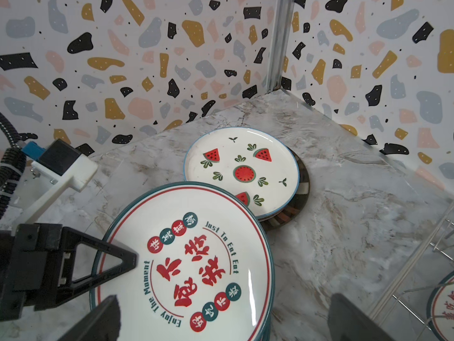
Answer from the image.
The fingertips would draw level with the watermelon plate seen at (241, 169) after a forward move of 30 cm.
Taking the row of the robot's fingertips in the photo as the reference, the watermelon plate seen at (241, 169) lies above it.
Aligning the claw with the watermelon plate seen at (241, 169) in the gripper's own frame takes 3 cm right and 6 cm down.
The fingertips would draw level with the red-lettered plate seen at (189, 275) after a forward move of 11 cm.
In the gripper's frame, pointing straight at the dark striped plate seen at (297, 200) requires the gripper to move down.
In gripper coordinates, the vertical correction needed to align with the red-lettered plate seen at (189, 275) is 11 cm down.
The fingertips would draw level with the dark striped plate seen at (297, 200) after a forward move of 25 cm.
